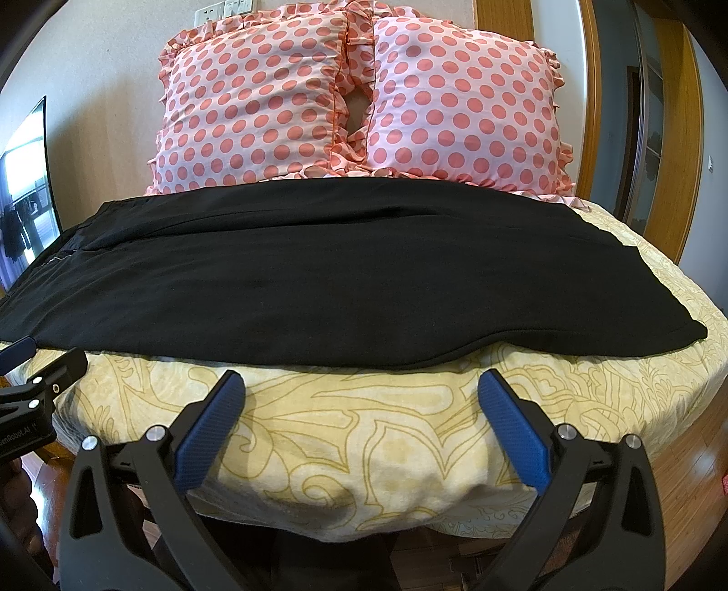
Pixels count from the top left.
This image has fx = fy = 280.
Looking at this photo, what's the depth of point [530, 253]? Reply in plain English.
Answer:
I'd estimate 198 mm.
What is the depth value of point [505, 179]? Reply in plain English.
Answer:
Estimated at 409 mm.
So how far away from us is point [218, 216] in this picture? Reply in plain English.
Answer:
It's roughly 270 mm from the lens.
